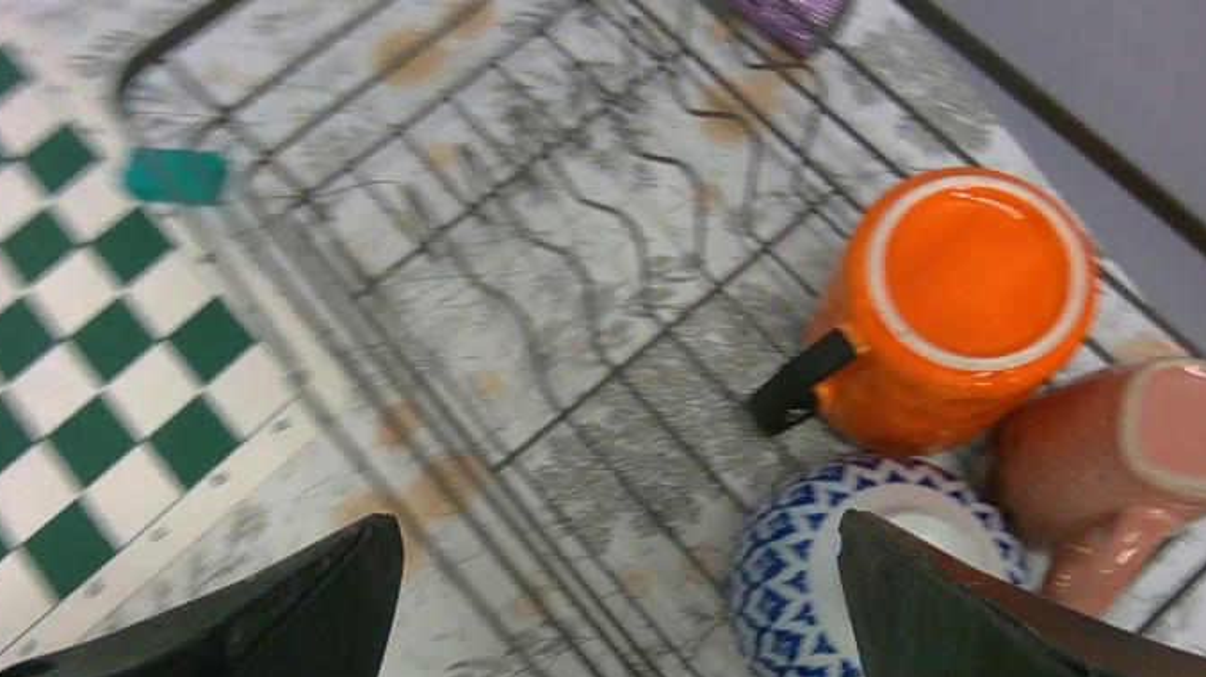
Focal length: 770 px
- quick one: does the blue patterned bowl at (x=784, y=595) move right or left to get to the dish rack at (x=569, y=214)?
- left
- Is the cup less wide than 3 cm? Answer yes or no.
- no
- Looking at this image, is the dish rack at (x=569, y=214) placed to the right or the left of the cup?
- left
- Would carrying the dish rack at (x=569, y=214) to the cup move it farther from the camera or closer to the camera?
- closer
